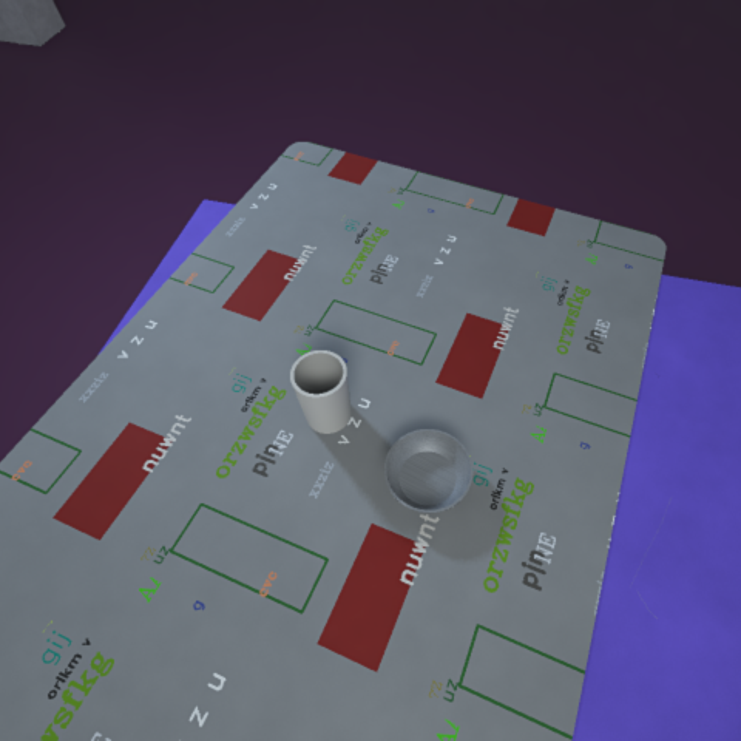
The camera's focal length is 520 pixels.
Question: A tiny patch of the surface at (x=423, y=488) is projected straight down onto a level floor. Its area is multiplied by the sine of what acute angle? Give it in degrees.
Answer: 90 deg

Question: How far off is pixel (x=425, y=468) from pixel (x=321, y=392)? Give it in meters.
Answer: 0.087 meters

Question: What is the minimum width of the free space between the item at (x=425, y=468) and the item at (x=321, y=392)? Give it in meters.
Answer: 0.038 meters

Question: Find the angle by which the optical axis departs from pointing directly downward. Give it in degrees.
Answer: 34 deg

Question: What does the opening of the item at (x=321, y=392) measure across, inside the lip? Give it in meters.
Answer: 0.029 meters

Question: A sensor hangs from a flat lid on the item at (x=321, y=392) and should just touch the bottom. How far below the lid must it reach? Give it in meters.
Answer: 0.046 meters

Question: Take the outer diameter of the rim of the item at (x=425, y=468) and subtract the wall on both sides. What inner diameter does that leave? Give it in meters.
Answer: 0.051 meters

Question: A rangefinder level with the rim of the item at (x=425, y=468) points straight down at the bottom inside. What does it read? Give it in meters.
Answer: 0.014 meters

